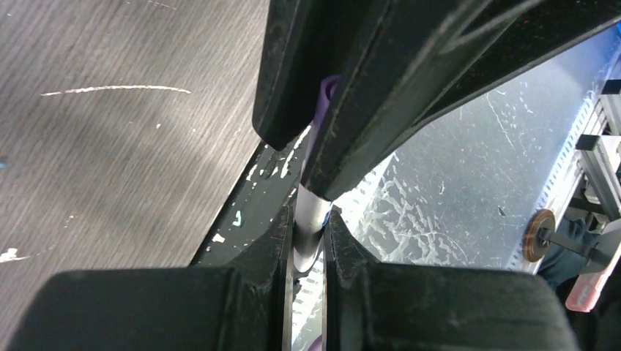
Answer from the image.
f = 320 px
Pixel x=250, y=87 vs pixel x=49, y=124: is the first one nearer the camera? No.
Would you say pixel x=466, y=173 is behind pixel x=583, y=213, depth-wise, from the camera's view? No.
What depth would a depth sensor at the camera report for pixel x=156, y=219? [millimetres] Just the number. 220
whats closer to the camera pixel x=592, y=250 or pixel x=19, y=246 pixel x=19, y=246
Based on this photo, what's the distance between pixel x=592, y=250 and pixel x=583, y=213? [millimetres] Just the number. 221
